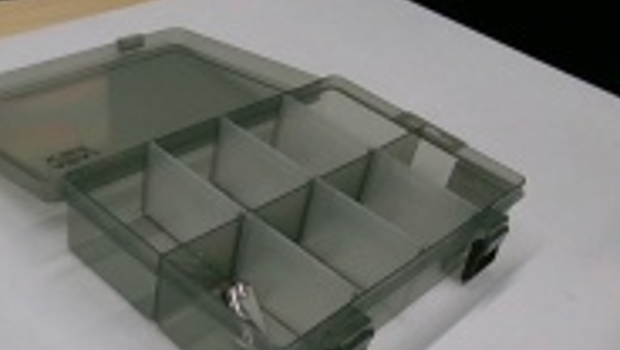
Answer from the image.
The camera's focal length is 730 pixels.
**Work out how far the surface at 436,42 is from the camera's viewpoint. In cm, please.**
63.9

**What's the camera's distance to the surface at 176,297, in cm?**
27.8

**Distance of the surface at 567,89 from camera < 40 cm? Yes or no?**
no

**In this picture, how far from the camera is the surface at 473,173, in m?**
0.401

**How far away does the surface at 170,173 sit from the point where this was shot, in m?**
0.333

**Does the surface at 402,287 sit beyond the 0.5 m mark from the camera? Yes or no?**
no

